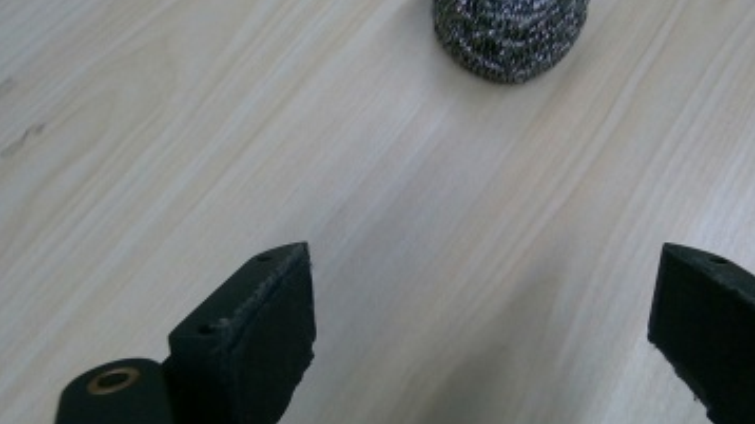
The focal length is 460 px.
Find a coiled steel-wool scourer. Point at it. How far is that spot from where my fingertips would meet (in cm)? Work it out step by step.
Where the fingertips would meet: at (482, 271), depth: about 11.4 cm
Coiled steel-wool scourer: at (507, 28), depth: about 15.4 cm
Ahead = object depth - fingertip depth = 15.4 - 11.4 = 4.0 cm
Right of the fingertips: about 1.2 cm
Down from the fingertips: about -7.9 cm
Total distance = sqrt(ahead^2 + right^2 + down^2) = sqrt(4.0^2 + 1.2^2 + (-7.9)^2) = 8.9 cm
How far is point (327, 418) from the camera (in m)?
0.14
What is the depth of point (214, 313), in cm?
6.9
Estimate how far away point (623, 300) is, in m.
0.15
